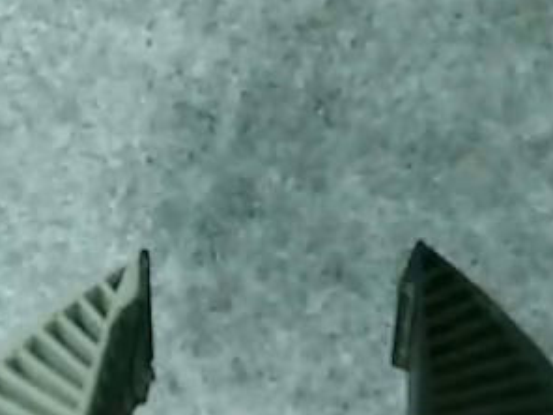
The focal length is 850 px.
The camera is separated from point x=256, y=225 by 12.3 cm.
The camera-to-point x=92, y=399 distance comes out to 9.5 cm.
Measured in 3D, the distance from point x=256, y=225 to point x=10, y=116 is 3.8 cm.
